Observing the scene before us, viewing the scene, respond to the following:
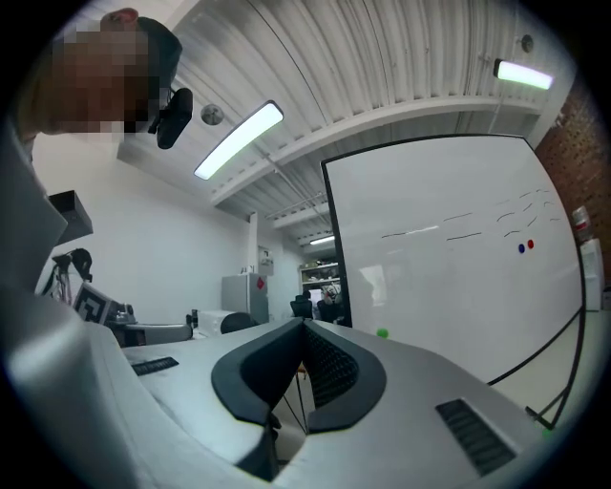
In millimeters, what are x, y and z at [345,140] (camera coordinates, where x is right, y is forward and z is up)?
(560, 1758, 1445)

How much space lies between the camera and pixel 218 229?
251.3 centimetres

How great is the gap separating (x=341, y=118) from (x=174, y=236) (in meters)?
2.87

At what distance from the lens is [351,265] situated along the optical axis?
0.41m

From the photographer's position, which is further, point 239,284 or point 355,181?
point 239,284

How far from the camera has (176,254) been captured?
1.75 metres

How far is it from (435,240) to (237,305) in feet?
7.92

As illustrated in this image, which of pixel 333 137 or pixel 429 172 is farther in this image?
pixel 333 137

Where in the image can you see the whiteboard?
(449, 278)

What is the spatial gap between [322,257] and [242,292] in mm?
3211

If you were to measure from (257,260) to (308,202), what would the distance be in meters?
1.57

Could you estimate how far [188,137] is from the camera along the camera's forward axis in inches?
51.79

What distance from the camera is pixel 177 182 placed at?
193.7cm

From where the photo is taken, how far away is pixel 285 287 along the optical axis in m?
3.60

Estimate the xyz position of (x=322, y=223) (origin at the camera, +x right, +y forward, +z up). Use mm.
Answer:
(495, 4218, 592)

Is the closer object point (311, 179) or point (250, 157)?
point (250, 157)

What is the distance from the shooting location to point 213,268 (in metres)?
2.25

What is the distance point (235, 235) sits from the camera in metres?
2.85
